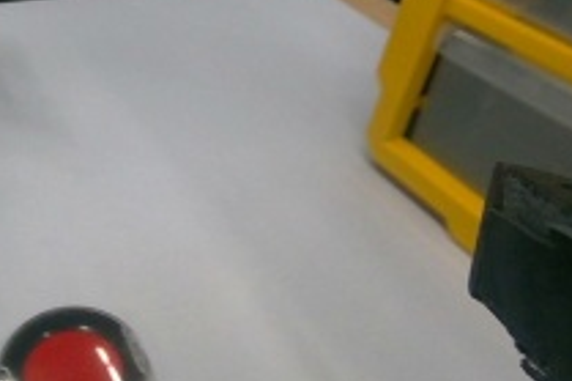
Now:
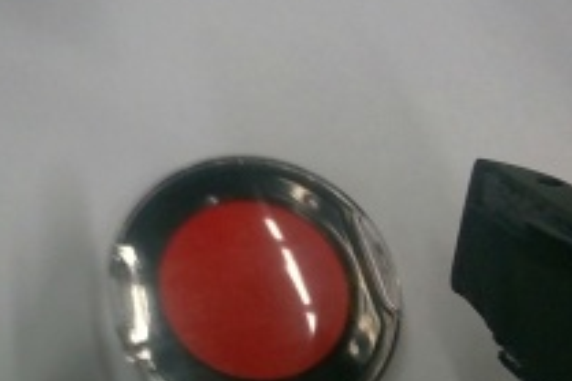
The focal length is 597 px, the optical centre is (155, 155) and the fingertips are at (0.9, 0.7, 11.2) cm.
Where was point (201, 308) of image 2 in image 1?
out of view
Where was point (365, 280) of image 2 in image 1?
[129, 361]
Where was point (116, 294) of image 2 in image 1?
out of view
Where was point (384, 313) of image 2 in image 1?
[139, 375]
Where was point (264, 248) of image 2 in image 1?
[78, 353]
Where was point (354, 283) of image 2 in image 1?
[124, 363]
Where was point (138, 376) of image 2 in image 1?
out of view
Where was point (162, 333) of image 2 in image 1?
out of view
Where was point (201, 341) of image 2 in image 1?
out of view
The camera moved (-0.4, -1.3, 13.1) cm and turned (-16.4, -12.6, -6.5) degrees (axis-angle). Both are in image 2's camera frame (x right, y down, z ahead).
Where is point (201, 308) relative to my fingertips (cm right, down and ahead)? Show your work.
Match in image 1: out of view, so can't triangulate
Depth by eye ≈ 12.2 cm
Right of the camera = (x − centre x) × depth / focal length = (201 − 155) × 12.2 / 597 = 0.9 cm
Down from the camera = (y − centre y) × depth / focal length = (308 − 155) × 12.2 / 597 = 3.1 cm
From the fingertips = (right, down, depth) − fingertips = (0.9, 3.1, 12.2) − (0.9, 0.7, 11.2) = (0.0, 2.4, 1.0) cm
Between the fingers? no
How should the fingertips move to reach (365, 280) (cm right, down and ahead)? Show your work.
Match in image 1: (129, 361)
Lens distortion: small
With the camera's turn undone = (129, 361) rotated by (16.4, 12.6, 6.5) degrees = (247, 187)
Disparity in x = 247 − 365 = -118 px
Pixels from centre = 247 − 155 = 92 px
Depth = (focal length × move right − pixels from centre × move ahead) / disparity = (597 × (-0.4) − 92 × 13.1) / (-118) = (-238.8 − 1205.2) / (-118) = -1444 / (-118) = 12.2 cm
Right of the camera = (x − centre x) × depth / focal length = (365 − 155) × 12.2 / 597 = 4.3 cm
Down from the camera = (y − centre y) × depth / focal length = (280 − 155) × 12.2 / 597 = 2.6 cm
From the fingertips = (right, down, depth) − fingertips = (4.3, 2.6, 12.2) − (0.9, 0.7, 11.2) = (3.4, 1.9, 1.0) cm
Between the fingers? no
